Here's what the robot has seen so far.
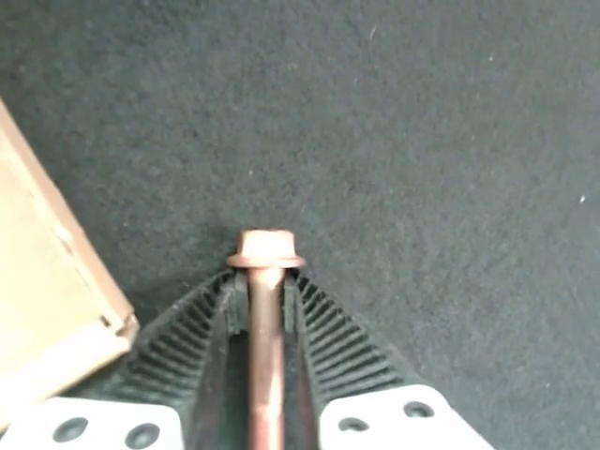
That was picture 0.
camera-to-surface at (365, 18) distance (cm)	14.9
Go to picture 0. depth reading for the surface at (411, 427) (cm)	7.3
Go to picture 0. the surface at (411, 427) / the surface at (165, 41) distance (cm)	12.7
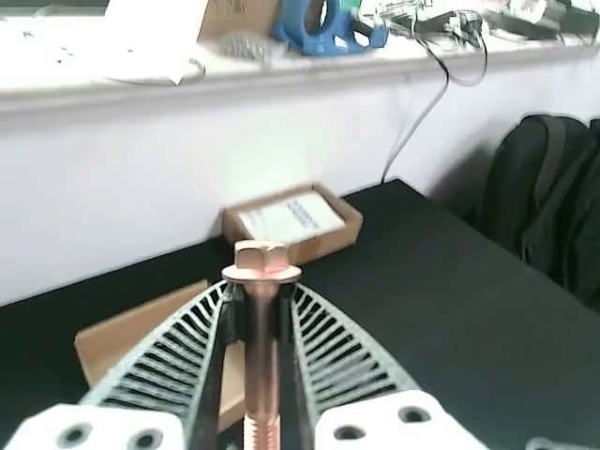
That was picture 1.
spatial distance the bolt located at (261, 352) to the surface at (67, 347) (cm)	45.6
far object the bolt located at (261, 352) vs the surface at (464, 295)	surface at (464, 295)
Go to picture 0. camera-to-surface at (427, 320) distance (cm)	14.5
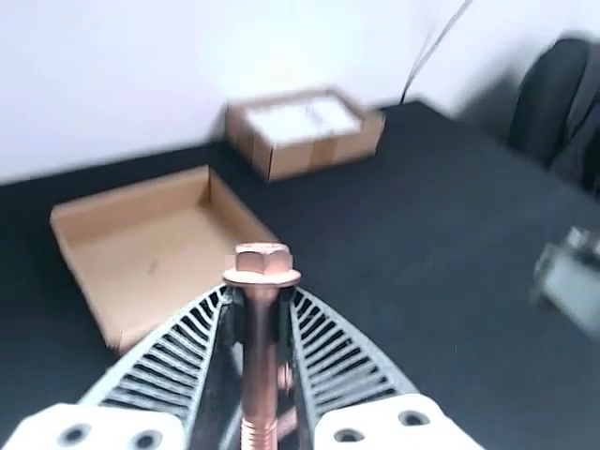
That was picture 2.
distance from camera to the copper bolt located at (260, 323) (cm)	12.0
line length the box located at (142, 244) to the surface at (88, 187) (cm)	12.0
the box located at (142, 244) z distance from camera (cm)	46.0
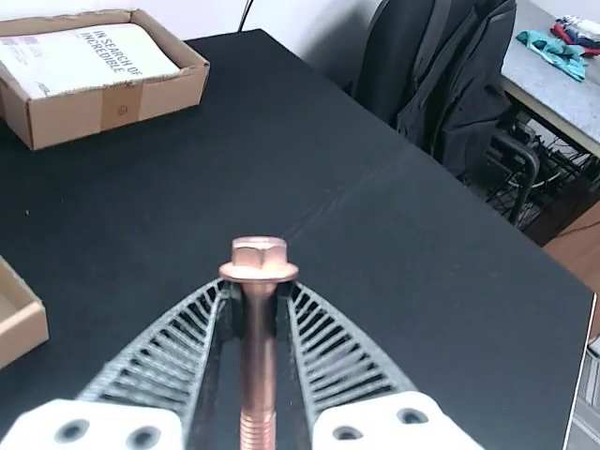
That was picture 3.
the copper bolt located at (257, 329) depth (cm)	12.1
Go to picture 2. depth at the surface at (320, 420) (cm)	7.8
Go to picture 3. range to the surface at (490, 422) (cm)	36.0
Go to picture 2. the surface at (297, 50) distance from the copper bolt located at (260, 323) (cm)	62.5
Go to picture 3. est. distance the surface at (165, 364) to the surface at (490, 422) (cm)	36.1
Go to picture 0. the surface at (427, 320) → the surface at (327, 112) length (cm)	7.8
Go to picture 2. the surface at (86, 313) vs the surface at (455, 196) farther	surface at (455, 196)
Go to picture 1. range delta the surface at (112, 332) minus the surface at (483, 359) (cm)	-16.0
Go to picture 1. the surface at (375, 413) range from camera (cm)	7.5
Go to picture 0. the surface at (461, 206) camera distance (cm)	15.0
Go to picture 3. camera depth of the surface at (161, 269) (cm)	32.8
